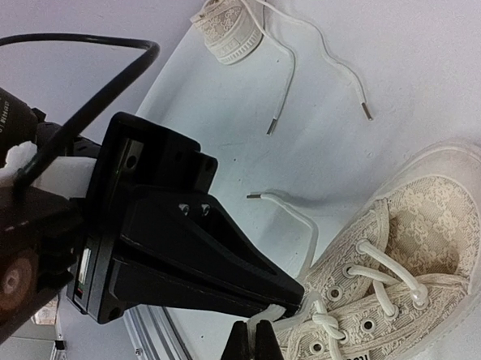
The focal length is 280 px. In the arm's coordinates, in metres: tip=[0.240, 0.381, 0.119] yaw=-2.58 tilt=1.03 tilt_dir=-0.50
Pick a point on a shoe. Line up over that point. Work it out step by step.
Shoe: at (402, 274)
Where the gripper would land: (326, 317)
Gap right in the image ≈ 0.041 m
Gap up in the image ≈ 0.019 m
Image right, in the arm's axes = (cos(yaw), sin(yaw)) = (cos(-2.58), sin(-2.58)) = (-0.846, -0.533)
Image up, in the arm's axes = (-sin(yaw), cos(yaw)) = (0.533, -0.846)
Move = gap right · image right + gap up · image up = 0.041 · (-0.846, -0.533) + 0.019 · (0.533, -0.846) = (-0.025, -0.038) m
New position = tip + move = (0.240, 0.381) + (-0.025, -0.038) = (0.215, 0.343) m
Length of the move = √((-0.025)² + (-0.038)²) = 0.045 m
Lined up before moving (within 0.02 m)? 0.045 ≥ 0.02, so no
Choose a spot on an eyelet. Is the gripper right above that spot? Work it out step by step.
Eyelet: at (368, 326)
Where the gripper would land: (326, 317)
Gap right in the image ≈ 0.019 m
Gap up in the image ≈ -0.007 m
Image right, in the arm's axes = (cos(yaw), sin(yaw)) = (cos(-2.58), sin(-2.58)) = (-0.846, -0.533)
Image up, in the arm's axes = (-sin(yaw), cos(yaw)) = (0.533, -0.846)
Move = gap right · image right + gap up · image up = 0.019 · (-0.846, -0.533) + (-0.007) · (0.533, -0.846) = (-0.020, -0.004) m
New position = tip + move = (0.240, 0.381) + (-0.020, -0.004) = (0.220, 0.377) m
Length of the move = √((-0.020)² + (-0.004)²) = 0.02040 m
Lined up (within 0.02 m)? 0.02040 ≥ 0.02, so no
